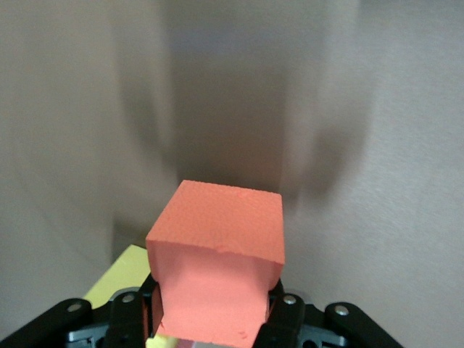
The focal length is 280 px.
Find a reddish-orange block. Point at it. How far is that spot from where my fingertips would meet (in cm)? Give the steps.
Where the fingertips would meet: at (216, 283), depth ≈ 16.4 cm
Reddish-orange block: at (214, 241), depth ≈ 12.3 cm
Ahead = object depth - fingertip depth = 12.3 - 16.4 = -4.1 cm
Right of the fingertips ≈ 0.2 cm
Down from the fingertips ≈ -3.4 cm
Distance = √(ahead² + right² + down²) = √((-4.1)² + 0.2² + (-3.4)²) = 5.3 cm
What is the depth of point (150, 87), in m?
0.17
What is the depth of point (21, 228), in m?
0.27
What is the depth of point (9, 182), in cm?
24.8
